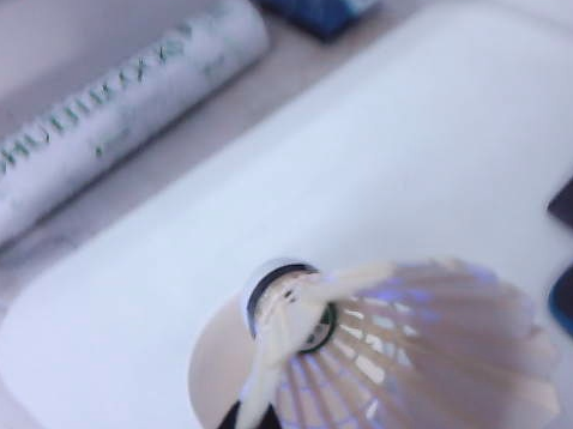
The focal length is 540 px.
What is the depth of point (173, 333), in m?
0.314
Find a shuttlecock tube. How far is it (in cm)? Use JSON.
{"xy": [85, 140], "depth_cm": 44.5}
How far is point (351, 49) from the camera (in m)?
0.580
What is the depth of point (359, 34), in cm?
59.6
